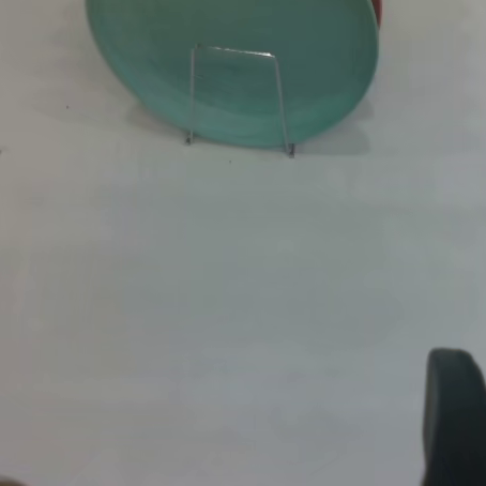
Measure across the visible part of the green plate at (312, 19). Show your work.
Real size ≈ 21.0 cm
Edge pixels: (106, 59), (376, 59)
Size in the image = 376 - 106 = 270 px
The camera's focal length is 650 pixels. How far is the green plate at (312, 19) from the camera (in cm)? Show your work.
Distance = focal length * real size / size in the image = 650 * 21.0 / 270 = 50.6 cm
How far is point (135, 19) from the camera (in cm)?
50.8
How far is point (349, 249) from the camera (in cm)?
49.7
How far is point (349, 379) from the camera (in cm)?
44.3
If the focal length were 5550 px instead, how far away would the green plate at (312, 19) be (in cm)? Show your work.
Distance = focal length * real size / size in the image = 5550 * 21.0 / 270 = 431.7 cm
